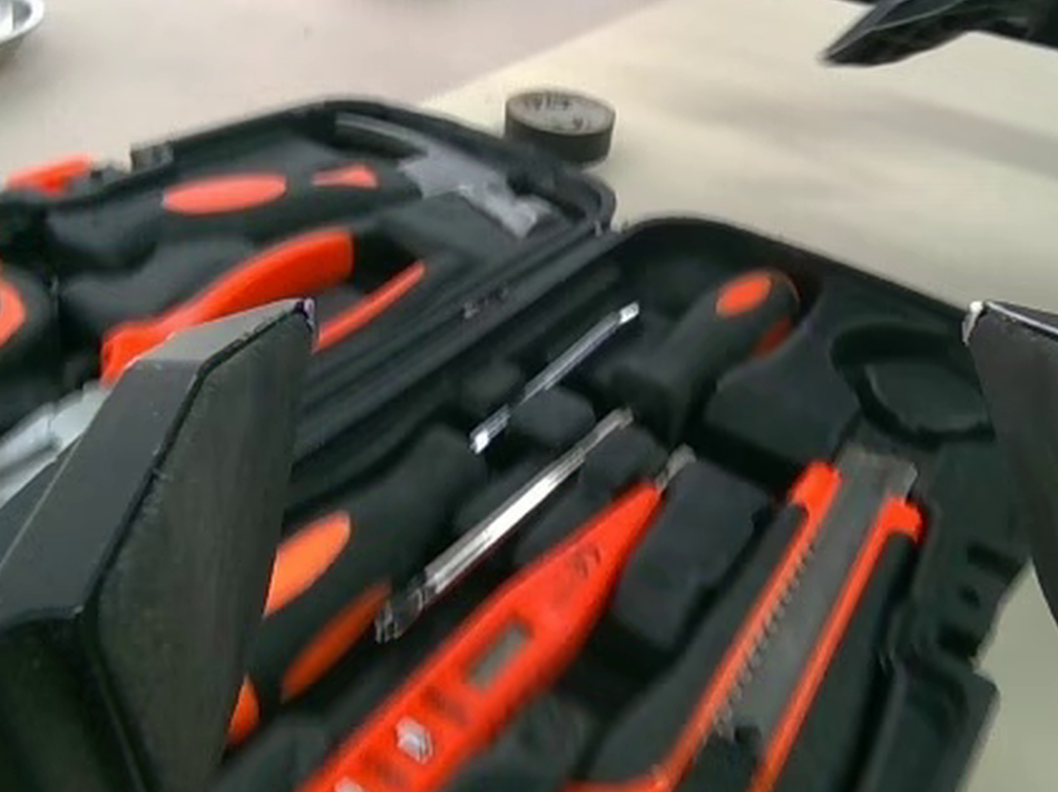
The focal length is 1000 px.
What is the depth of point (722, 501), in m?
0.222
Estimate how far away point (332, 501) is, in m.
0.214
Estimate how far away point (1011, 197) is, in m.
0.460
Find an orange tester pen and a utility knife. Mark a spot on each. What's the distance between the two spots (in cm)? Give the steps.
Orange tester pen: at (478, 672), depth ≈ 17.8 cm
Utility knife: at (780, 634), depth ≈ 19.5 cm
Gap in the image plane ≈ 5.8 cm
Depth gap = 19.5 - 17.8 = 1.7 cm
Distance = sqrt(gap in the image plane^2 + depth gap^2) = sqrt(5.8^2 + 1.7^2) = 6.0 cm
